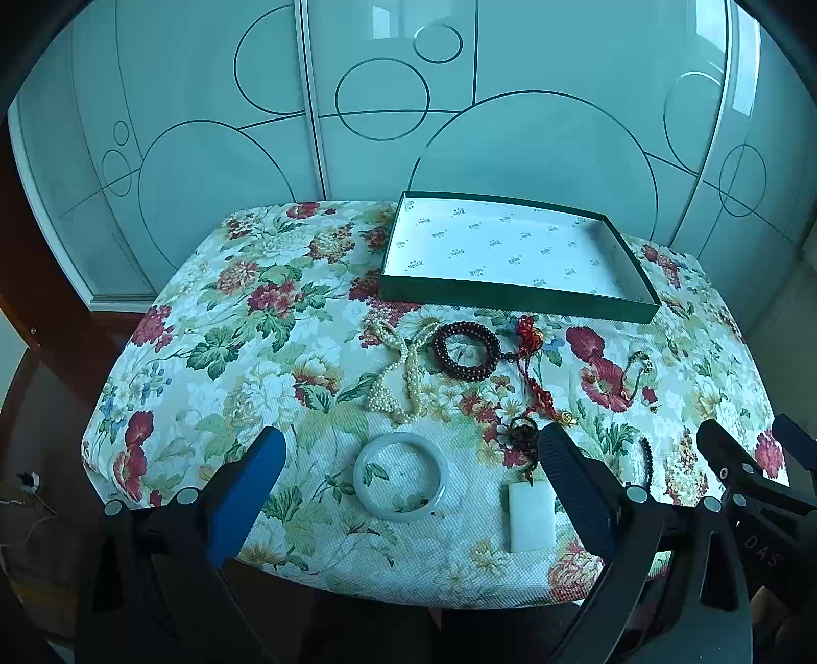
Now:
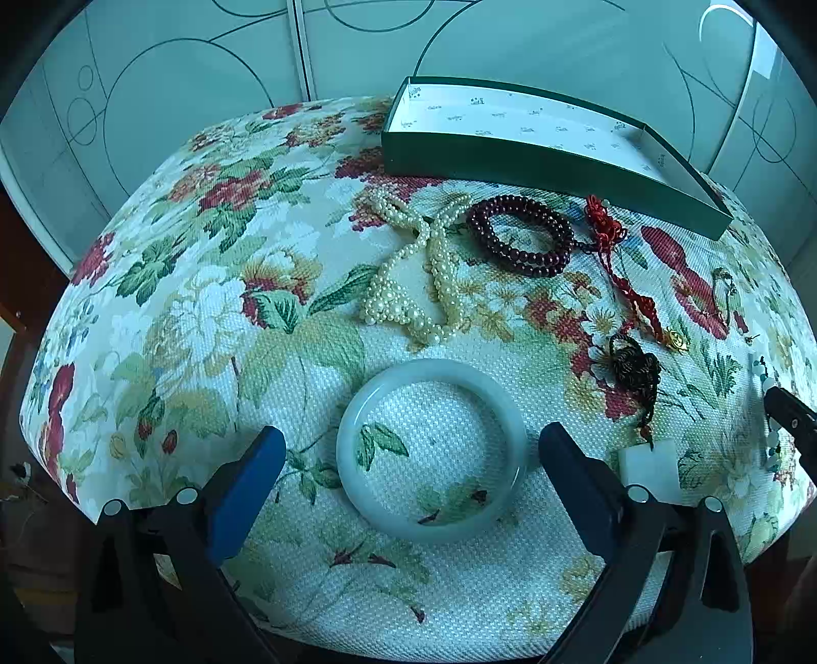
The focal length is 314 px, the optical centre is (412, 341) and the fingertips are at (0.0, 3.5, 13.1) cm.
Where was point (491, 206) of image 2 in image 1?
[449, 331]
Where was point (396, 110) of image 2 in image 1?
[394, 229]
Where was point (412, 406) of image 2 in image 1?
[392, 455]
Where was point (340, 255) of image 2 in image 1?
[354, 365]
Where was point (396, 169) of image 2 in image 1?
[390, 297]
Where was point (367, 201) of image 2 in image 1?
[370, 324]
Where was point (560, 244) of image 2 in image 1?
[490, 359]
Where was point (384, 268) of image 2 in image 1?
[380, 378]
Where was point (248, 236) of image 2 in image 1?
[292, 343]
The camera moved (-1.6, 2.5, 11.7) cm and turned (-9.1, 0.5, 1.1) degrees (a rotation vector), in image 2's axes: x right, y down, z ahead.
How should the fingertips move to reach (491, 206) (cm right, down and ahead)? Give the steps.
In image 1: (449, 331)
Lens distortion: too large to triangulate
Depth by eye ≈ 17.1 cm
Right of the camera ≈ 4.7 cm
Down from the camera ≈ -8.1 cm
From the fingertips = (right, down, depth) − fingertips = (4.7, -8.1, 17.1) − (0.0, 3.5, 13.1) = (4.7, -11.6, 4.0) cm
Between the fingers? no
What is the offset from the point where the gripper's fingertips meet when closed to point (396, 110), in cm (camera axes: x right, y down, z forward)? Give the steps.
In image 1: (394, 229)
Lens distortion: too large to triangulate
Depth by eye ≈ 22.0 cm
Right of the camera ≈ -1.4 cm
Down from the camera ≈ -20.3 cm
From the fingertips = (right, down, depth) − fingertips = (-1.4, -20.3, 22.0) − (0.0, 3.5, 13.1) = (-1.4, -23.8, 8.9) cm
Between the fingers? no
